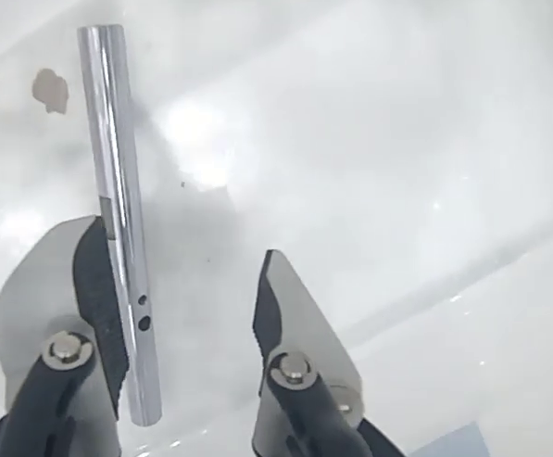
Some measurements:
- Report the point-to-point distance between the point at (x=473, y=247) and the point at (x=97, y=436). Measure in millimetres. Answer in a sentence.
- The distance is about 177 millimetres.
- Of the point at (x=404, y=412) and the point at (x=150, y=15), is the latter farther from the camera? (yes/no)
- no
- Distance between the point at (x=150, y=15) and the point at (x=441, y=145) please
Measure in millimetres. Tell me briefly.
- Somewhere around 118 millimetres.
